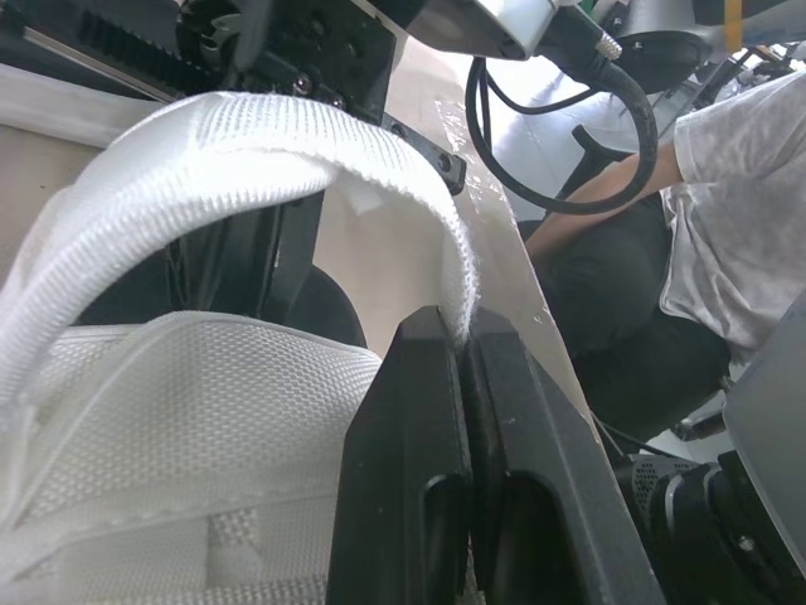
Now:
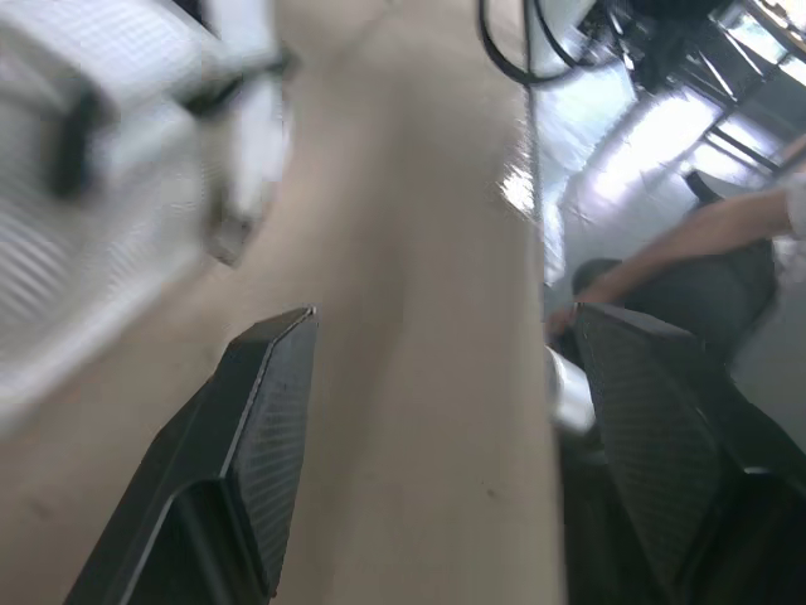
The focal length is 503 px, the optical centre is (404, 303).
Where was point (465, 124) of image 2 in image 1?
hidden
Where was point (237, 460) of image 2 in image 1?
on the gripper
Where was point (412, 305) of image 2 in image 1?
hidden
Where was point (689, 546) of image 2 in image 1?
on the gripper
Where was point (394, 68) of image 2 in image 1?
hidden
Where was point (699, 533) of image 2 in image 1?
on the gripper
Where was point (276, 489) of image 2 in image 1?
on the gripper
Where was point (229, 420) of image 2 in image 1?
on the gripper
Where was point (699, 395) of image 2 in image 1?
on the gripper
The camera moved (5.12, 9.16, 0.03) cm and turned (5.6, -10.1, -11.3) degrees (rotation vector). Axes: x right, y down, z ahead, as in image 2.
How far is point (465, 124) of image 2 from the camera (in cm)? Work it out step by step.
Match in image 1: hidden, so can't triangulate
Depth ≈ 27.9 cm
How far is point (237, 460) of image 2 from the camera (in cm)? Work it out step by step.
Match in image 1: it moves with the camera, so can't triangulate
Depth ≈ 6.0 cm
